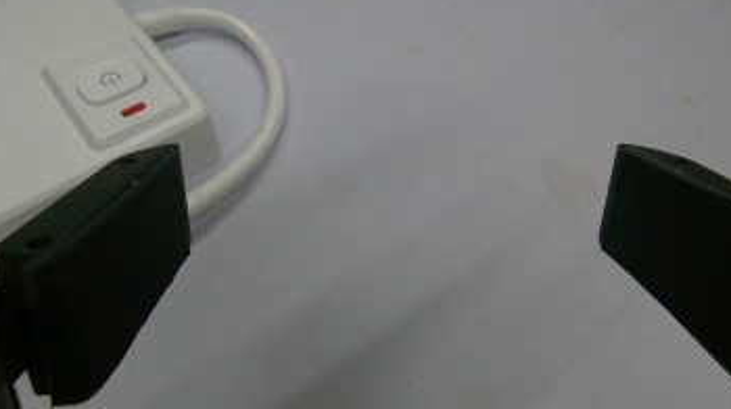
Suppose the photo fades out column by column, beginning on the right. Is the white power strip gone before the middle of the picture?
No.

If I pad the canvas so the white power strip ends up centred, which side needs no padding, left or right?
Right.

